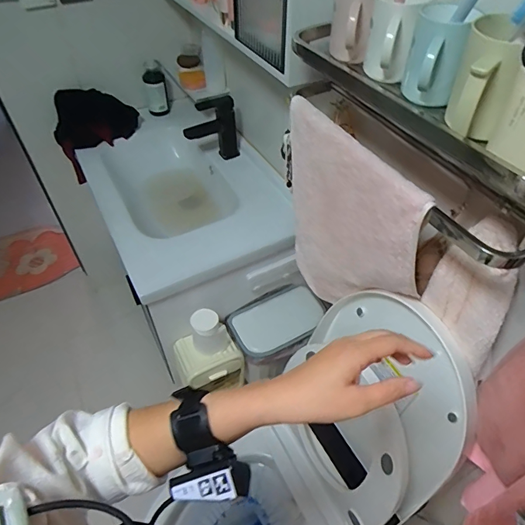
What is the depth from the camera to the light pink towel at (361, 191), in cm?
72.3
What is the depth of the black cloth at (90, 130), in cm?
122.5
